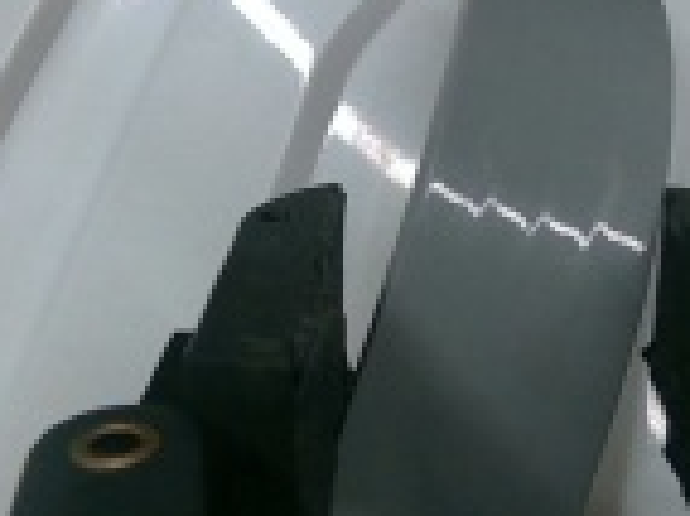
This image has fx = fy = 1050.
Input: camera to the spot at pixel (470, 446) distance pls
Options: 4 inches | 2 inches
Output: 4 inches
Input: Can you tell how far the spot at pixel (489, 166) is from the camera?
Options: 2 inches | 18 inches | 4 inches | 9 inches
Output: 4 inches
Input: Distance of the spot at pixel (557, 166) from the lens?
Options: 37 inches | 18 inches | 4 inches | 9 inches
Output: 4 inches
